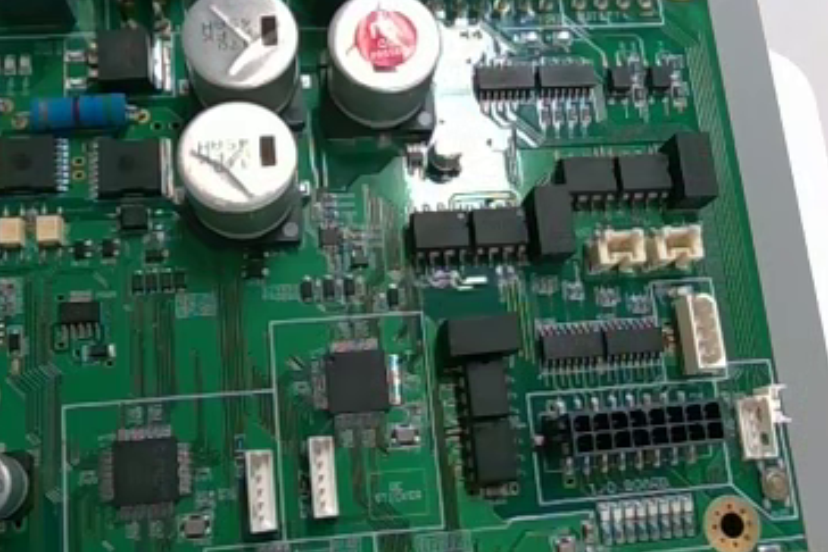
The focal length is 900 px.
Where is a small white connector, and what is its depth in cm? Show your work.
Pixel: (758, 421)
Opposite edges: (758, 389), (768, 456)
Size in the image = sqrt((768 - 758)^2 + (456 - 389)^2) = 68 px
Real size ≈ 1.1 cm
Distance = focal length * real size / size in the image = 900 * 1.1 / 68 = 14.6 cm
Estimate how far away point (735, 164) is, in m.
0.158
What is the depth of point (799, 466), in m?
0.147
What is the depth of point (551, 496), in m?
0.142
